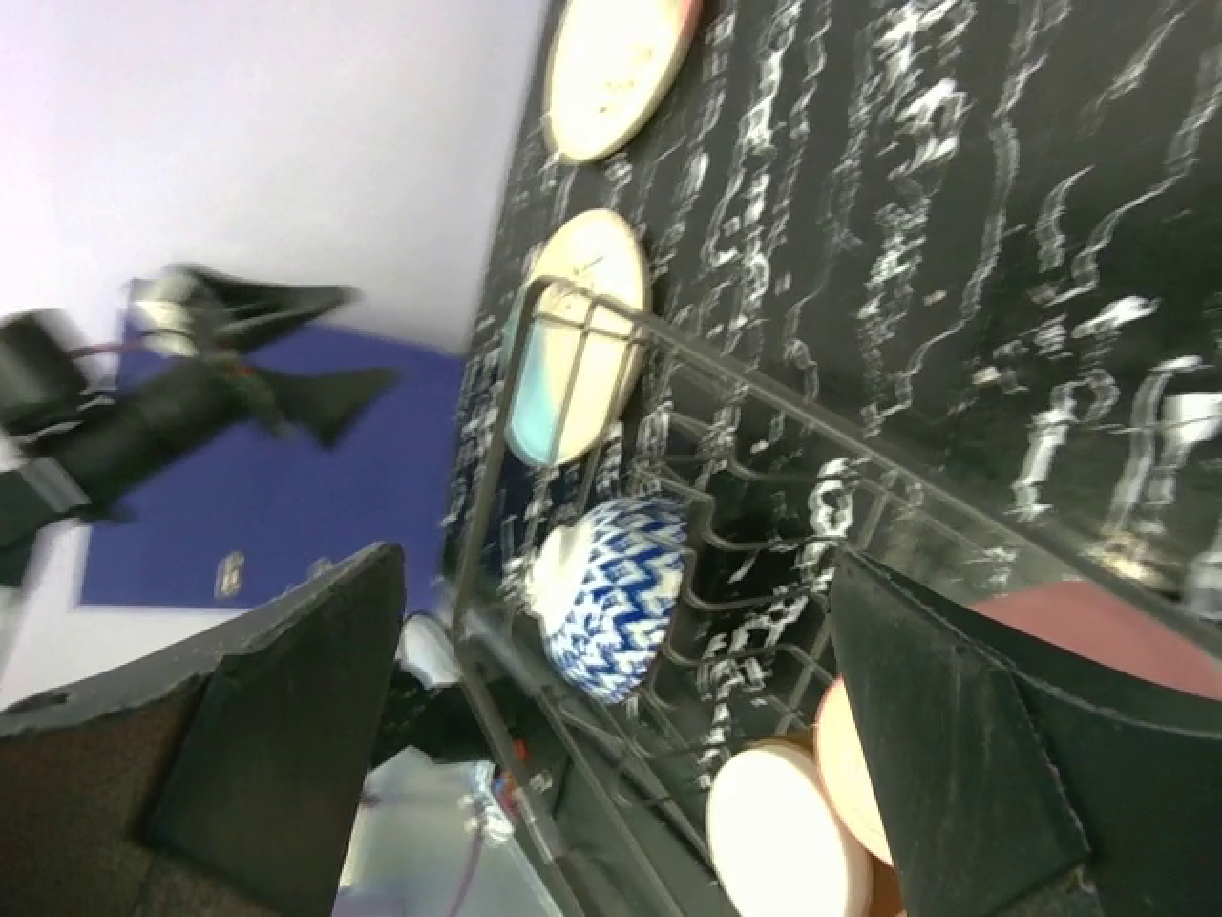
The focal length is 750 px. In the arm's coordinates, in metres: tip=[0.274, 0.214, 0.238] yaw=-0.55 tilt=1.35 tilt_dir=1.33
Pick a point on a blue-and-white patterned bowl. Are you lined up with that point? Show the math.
Blue-and-white patterned bowl: at (604, 583)
Going straight down, the gripper lands at: (1104, 626)
Offset right in the image ≈ -0.181 m
Offset up in the image ≈ 0.032 m
Image right, in the arm's axes = (cos(yaw), sin(yaw)) = (cos(-0.55), sin(-0.55)) = (0.853, -0.523)
Image up, in the arm's axes = (-sin(yaw), cos(yaw)) = (0.523, 0.853)
Move = offset right * image right + offset up * image up = -0.181 * (0.853, -0.523) + 0.032 * (0.523, 0.853) = (-0.138, 0.122) m
Target = tip + move = (0.274, 0.214) + (-0.138, 0.122) = (0.136, 0.336) m
Length of the move = sqrt((-0.138)^2 + 0.122^2) = 0.184 m
Lined up (within 0.02 m)? 0.184 >= 0.02, so no
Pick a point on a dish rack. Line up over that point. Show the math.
Dish rack: at (745, 667)
Going straight down, the gripper lands at: (1104, 626)
Offset right in the image ≈ -0.188 m
Offset up in the image ≈ -0.004 m
Image right, in the arm's axes = (cos(yaw), sin(yaw)) = (cos(-0.55), sin(-0.55)) = (0.853, -0.523)
Image up, in the arm's axes = (-sin(yaw), cos(yaw)) = (0.523, 0.853)
Move = offset right * image right + offset up * image up = -0.188 * (0.853, -0.523) + (-0.004) * (0.523, 0.853) = (-0.162, 0.095) m
Target = tip + move = (0.274, 0.214) + (-0.162, 0.095) = (0.112, 0.309) m
Length of the move = sqrt((-0.162)^2 + 0.095^2) = 0.188 m
Already lined up (within 0.02 m)? 0.188 >= 0.02, so no
